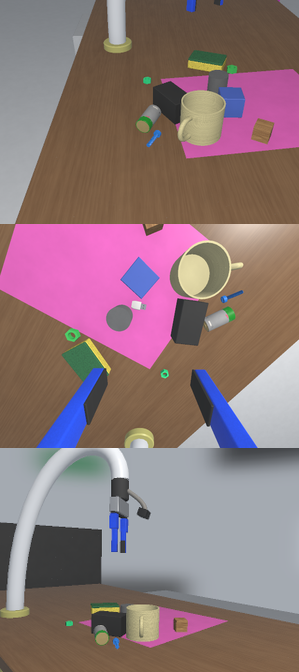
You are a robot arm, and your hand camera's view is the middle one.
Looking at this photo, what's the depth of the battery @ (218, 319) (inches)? 11.8 inches or so.
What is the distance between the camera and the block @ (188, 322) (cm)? About 27.6 centimeters from the camera.
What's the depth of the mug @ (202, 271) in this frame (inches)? Roughly 11.6 inches from the viewpoint.
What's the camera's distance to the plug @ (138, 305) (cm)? Close to 30.9 centimeters.
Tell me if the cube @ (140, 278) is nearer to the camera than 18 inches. yes
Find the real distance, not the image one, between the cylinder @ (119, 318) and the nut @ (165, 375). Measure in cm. Around 19.5 centimeters.
